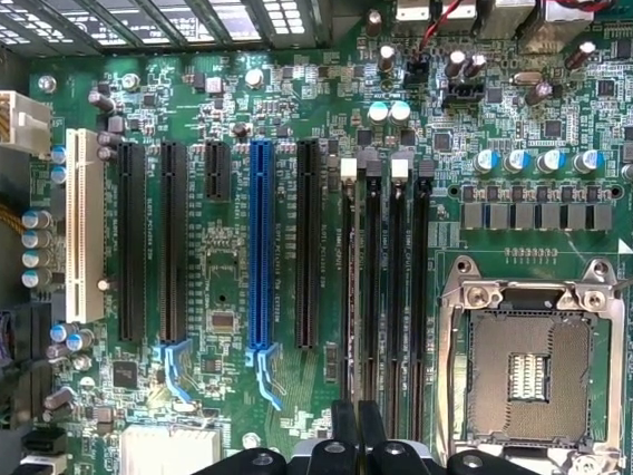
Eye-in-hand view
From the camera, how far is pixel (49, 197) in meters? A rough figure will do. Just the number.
0.21

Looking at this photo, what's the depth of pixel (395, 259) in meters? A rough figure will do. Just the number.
0.19

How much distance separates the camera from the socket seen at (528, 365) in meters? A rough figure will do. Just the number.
0.19

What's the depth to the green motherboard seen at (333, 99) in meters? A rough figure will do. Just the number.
0.20

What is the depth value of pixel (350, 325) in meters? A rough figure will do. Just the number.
0.19

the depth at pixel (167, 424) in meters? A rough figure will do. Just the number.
0.20

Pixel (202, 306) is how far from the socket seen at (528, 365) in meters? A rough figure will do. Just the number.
0.15

